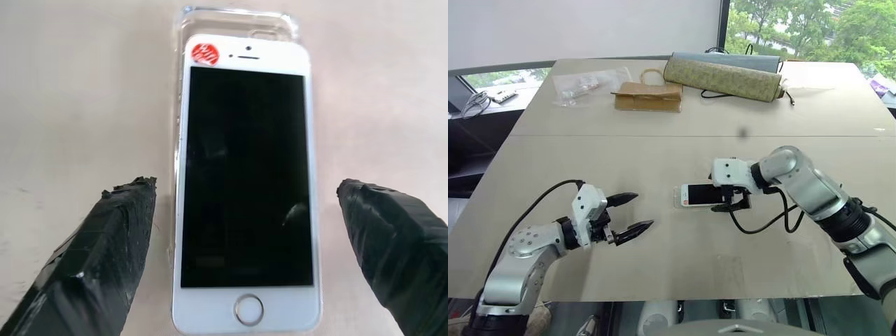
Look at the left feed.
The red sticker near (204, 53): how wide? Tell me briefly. Just about 1.2 centimetres.
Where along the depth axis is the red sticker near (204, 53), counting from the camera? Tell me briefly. About 11.3 centimetres.
